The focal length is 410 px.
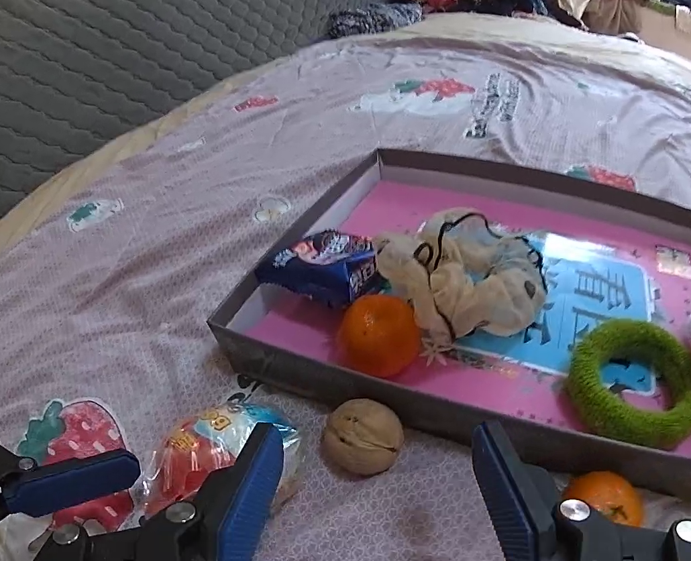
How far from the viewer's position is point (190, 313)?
10.51 inches

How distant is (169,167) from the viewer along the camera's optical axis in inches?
18.24

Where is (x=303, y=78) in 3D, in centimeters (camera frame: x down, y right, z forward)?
(-36.0, -7.9, 66.7)

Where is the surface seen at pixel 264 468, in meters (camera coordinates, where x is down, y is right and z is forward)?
(0.049, -0.022, 0.099)

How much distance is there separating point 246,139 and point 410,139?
20.4 cm

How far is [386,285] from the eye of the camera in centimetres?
22.0

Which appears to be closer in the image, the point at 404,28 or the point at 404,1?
the point at 404,28

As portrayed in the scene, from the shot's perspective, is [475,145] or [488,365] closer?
[488,365]

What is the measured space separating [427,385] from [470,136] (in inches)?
12.57

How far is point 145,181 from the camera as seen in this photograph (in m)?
0.444

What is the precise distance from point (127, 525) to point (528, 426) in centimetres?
19.2

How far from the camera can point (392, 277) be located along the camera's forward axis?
0.180 meters

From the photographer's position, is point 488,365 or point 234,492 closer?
point 234,492

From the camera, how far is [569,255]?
25.6cm

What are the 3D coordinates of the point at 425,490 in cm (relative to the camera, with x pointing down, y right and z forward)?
(8.8, 3.3, 15.4)

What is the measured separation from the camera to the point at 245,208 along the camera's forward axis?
33.9 cm

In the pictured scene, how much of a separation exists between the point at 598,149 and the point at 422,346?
34.4 centimetres

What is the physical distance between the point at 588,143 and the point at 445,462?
40.2cm

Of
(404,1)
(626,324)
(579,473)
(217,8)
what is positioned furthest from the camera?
(404,1)

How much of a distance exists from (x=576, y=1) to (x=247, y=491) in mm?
2509

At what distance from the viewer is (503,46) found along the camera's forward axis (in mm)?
703

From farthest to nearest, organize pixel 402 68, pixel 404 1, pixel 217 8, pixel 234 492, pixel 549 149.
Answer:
pixel 404 1, pixel 217 8, pixel 402 68, pixel 549 149, pixel 234 492

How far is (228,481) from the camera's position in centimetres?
8.7
